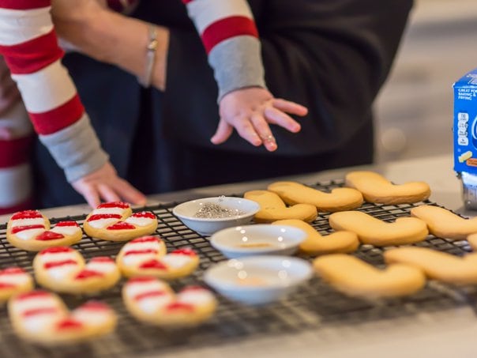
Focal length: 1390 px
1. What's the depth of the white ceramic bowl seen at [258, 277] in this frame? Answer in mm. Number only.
1115
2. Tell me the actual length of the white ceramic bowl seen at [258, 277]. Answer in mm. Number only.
85
